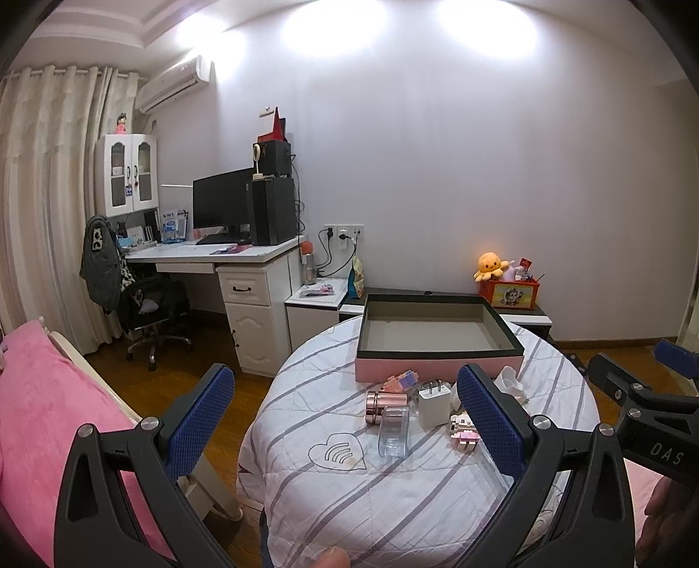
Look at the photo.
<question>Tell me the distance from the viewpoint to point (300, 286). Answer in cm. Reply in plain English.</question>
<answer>Point (300, 286) lies at roughly 165.0 centimeters from the camera.</answer>
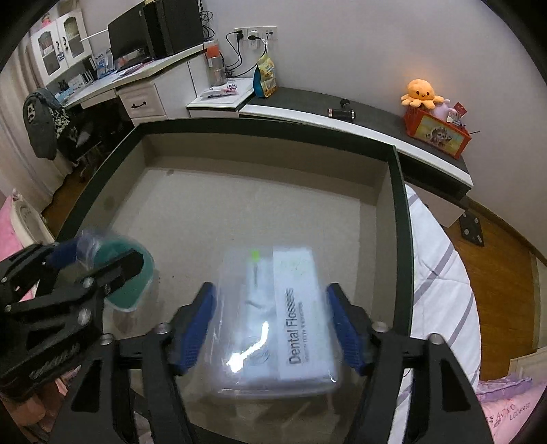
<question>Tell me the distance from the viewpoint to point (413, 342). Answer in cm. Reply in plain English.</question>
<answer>Point (413, 342) lies at roughly 6.4 centimeters from the camera.</answer>
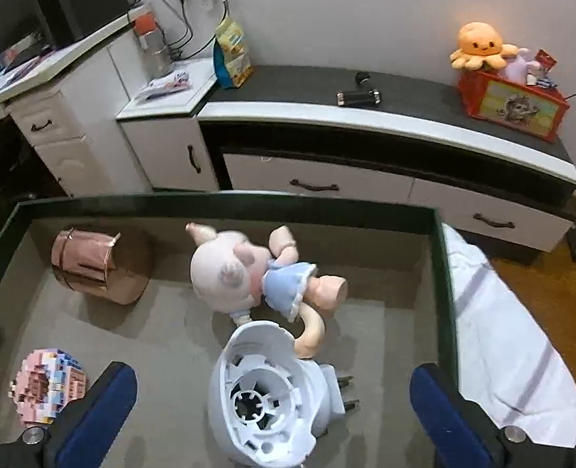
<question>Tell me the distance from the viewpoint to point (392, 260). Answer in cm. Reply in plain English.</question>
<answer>Point (392, 260) lies at roughly 17.1 centimeters from the camera.</answer>
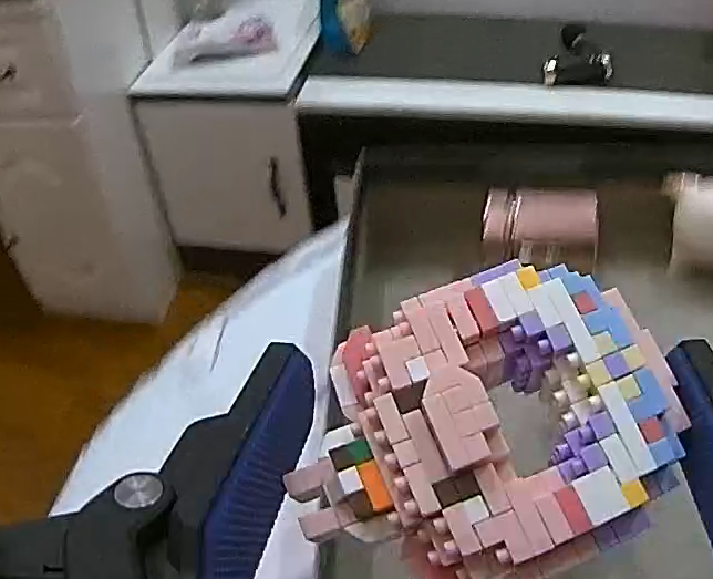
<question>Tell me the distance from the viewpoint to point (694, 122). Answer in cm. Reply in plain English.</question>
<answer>Point (694, 122) lies at roughly 95.8 centimeters from the camera.</answer>
